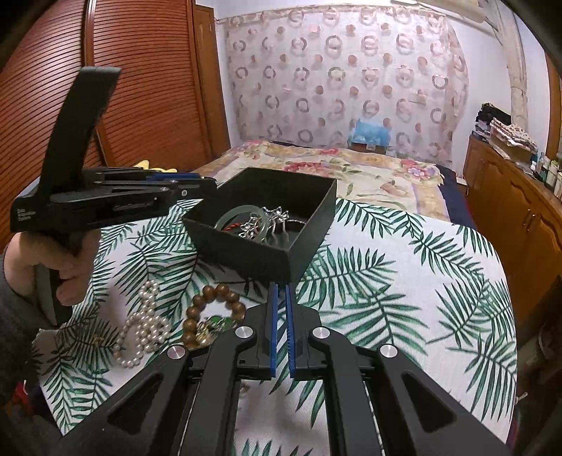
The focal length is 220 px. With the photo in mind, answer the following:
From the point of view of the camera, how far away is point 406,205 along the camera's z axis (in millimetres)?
791

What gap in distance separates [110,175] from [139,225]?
0.684 feet

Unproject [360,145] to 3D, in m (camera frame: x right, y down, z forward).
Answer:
(0.686, -0.780, 1.651)

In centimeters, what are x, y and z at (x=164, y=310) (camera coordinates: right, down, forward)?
(-11.8, 7.6, 19.0)

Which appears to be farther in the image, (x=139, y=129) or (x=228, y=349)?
(x=139, y=129)

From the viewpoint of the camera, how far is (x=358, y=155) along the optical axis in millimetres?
1203

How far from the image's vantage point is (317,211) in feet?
0.64

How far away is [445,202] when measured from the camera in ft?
2.60

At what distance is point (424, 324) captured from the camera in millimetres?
149

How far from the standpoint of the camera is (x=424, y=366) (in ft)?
0.40

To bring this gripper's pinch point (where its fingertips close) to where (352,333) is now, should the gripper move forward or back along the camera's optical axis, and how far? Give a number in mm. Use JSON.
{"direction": "forward", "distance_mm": 29}

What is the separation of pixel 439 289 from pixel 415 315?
0.05 meters

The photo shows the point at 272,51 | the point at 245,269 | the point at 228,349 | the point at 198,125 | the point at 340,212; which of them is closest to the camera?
the point at 228,349

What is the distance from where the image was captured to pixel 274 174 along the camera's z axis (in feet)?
0.89

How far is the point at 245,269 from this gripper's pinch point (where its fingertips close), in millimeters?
87

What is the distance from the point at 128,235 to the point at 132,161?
80.5 centimetres

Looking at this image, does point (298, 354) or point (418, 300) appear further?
point (418, 300)

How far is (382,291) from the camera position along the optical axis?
0.18 m

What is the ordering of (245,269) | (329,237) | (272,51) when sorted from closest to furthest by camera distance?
(245,269), (329,237), (272,51)

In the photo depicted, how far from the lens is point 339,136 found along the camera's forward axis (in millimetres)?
1850

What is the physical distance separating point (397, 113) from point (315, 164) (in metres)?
1.12

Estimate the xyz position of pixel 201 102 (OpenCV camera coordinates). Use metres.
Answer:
(-0.507, -0.868, 1.133)

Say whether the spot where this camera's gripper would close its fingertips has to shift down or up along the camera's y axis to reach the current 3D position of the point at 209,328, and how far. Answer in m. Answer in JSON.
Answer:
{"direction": "down", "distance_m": 0.042}

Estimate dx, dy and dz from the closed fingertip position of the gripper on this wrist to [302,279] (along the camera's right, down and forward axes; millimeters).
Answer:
(21, 5, 79)

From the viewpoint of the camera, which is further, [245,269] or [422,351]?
[245,269]

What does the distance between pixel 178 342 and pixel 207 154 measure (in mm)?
1405

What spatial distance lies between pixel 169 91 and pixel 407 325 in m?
1.36
